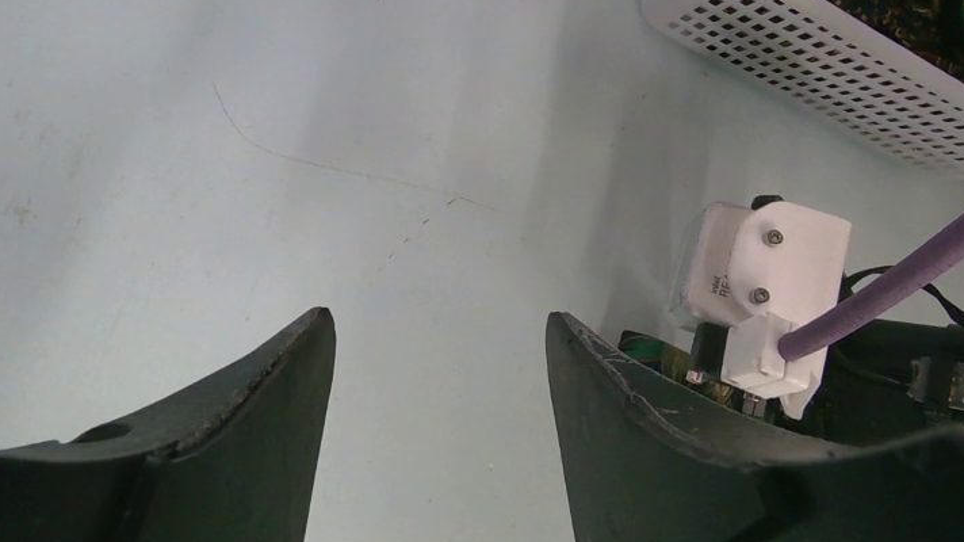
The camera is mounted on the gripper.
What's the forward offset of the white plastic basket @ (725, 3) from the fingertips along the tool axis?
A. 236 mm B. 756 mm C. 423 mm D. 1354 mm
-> A
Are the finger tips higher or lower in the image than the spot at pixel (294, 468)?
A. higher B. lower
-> A
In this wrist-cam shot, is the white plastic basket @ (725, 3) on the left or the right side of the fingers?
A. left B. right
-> B
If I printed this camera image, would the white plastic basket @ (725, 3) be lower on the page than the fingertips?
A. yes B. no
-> B
